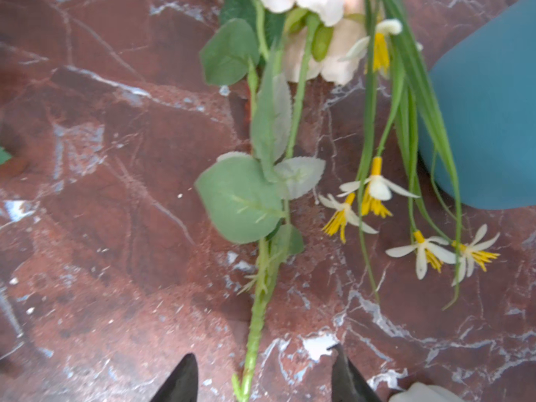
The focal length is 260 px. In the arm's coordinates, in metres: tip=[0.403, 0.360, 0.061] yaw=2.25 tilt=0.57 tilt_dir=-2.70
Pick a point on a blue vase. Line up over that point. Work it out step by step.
Blue vase: pixel (535, 82)
Going straight down, the gripper lands at: (253, 331)
Error right in the image ≈ 0.105 m
Error up in the image ≈ 0.103 m
Image right, in the arm's axes = (cos(yaw), sin(yaw)) = (cos(2.25), sin(2.25)) = (-0.628, 0.778)
Image up, in the arm's axes = (-sin(yaw), cos(yaw)) = (-0.778, -0.628)
Move = error right × image right + error up × image up = 0.105 × (-0.628, 0.778) + 0.103 × (-0.778, -0.628) = (-0.146, 0.017) m
Goal = tip + move = (0.403, 0.360) + (-0.146, 0.017) = (0.257, 0.377) m
Length of the move = √((-0.146)² + 0.017²) = 0.147 m
Lined up before moving (within 0.02 m)? 0.147 ≥ 0.02, so no
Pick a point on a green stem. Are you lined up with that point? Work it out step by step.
Green stem: pixel (313, 21)
Going straight down, the gripper lands at: (253, 331)
Error right in the image ≈ 0.024 m
Error up in the image ≈ 0.145 m
Image right, in the arm's axes = (cos(yaw), sin(yaw)) = (cos(2.25), sin(2.25)) = (-0.628, 0.778)
Image up, in the arm's axes = (-sin(yaw), cos(yaw)) = (-0.778, -0.628)
Move = error right × image right + error up × image up = 0.024 × (-0.628, 0.778) + 0.145 × (-0.778, -0.628) = (-0.128, -0.072) m
Goal = tip + move = (0.403, 0.360) + (-0.128, -0.072) = (0.275, 0.288) m
Length of the move = √((-0.128)² + (-0.072)²) = 0.147 m
Lined up (within 0.02 m)? 0.147 ≥ 0.02, so no
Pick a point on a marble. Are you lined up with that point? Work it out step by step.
Marble: pixel (85, 267)
Going straight down, the gripper lands at: (253, 331)
Error right in the image ≈ -0.086 m
Error up in the image ≈ 0.030 m
Image right, in the arm's axes = (cos(yaw), sin(yaw)) = (cos(2.25), sin(2.25)) = (-0.628, 0.778)
Image up, in the arm's axes = (-sin(yaw), cos(yaw)) = (-0.778, -0.628)
Move = error right × image right + error up × image up = -0.086 × (-0.628, 0.778) + 0.030 × (-0.778, -0.628) = (0.031, -0.086) m
Goal = tip + move = (0.403, 0.360) + (0.031, -0.086) = (0.434, 0.274) m
Length of the move = √(0.031² + (-0.086)²) = 0.091 m
Lined up (within 0.02 m)? 0.091 ≥ 0.02, so no
